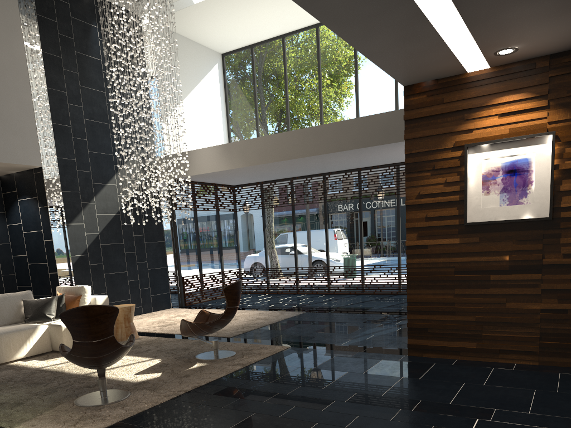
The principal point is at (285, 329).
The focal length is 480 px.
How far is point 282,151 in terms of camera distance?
29.3ft

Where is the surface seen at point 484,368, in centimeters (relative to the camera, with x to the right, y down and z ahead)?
(195, 38, 471)

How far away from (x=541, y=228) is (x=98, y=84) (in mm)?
8145

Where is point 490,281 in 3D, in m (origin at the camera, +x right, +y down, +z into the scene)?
(2.04, -0.48, 4.78)

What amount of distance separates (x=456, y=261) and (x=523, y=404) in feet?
5.78

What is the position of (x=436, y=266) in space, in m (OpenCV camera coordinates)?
(1.58, -0.66, 5.03)

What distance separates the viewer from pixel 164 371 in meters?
5.30

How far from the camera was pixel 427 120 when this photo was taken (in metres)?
4.80

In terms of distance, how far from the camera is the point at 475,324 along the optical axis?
494cm

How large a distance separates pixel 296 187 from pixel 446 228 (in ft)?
23.4

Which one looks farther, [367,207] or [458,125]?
[367,207]

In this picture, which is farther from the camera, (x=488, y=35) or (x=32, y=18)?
(x=32, y=18)

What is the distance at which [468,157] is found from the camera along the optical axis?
4647mm

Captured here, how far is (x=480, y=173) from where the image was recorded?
4.62 m

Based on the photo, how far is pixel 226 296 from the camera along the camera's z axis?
18.2 ft

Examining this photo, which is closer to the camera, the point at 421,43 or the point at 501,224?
the point at 421,43

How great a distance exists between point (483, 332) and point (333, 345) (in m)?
1.87

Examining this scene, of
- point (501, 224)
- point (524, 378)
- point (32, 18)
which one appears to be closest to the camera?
point (524, 378)

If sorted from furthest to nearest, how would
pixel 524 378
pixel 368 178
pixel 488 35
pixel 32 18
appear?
pixel 368 178
pixel 32 18
pixel 524 378
pixel 488 35

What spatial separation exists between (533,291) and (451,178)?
4.43 ft

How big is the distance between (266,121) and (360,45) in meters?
8.37

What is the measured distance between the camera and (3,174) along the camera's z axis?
28.1ft

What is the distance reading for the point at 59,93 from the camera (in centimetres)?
823
